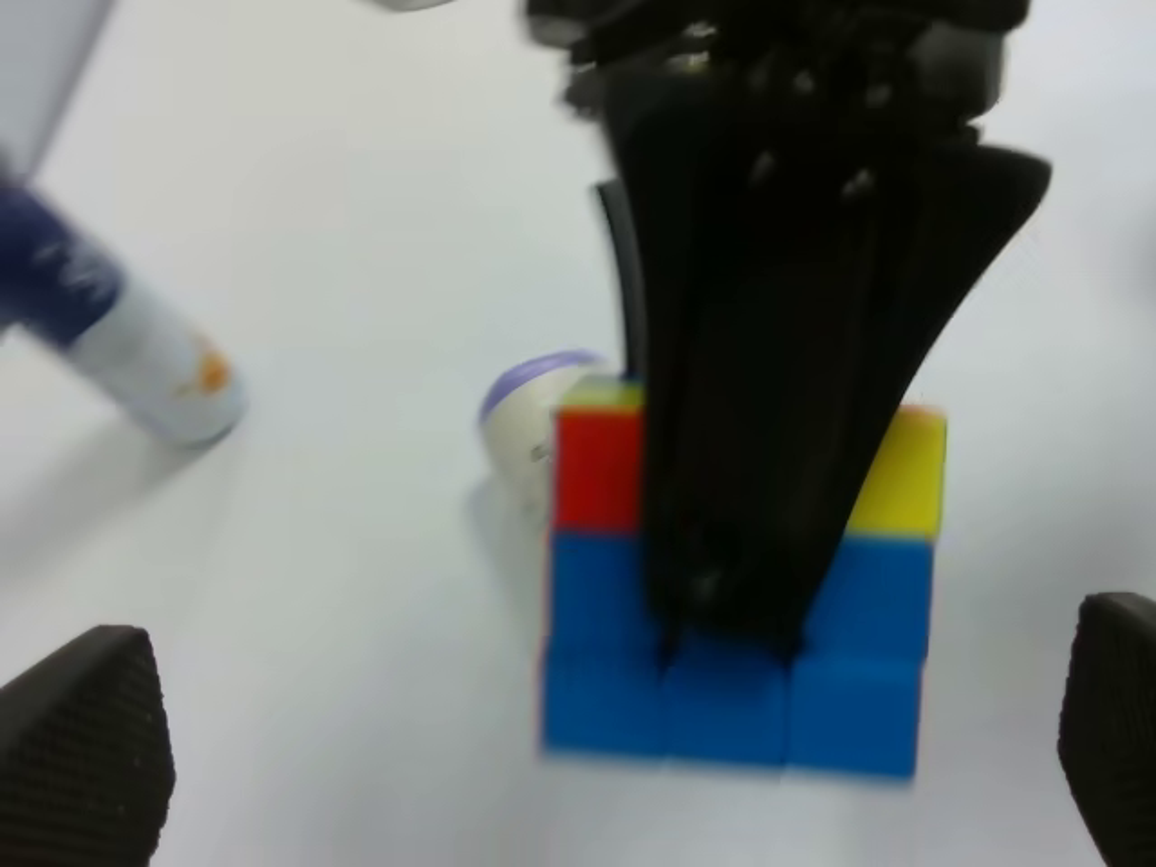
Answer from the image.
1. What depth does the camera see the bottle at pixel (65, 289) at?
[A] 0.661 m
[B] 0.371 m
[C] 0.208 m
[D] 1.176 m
B
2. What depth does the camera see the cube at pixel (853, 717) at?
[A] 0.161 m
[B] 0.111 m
A
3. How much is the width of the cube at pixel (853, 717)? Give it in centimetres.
1.8 cm
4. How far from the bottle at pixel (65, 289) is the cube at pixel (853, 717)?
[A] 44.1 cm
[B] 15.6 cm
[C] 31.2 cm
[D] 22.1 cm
C
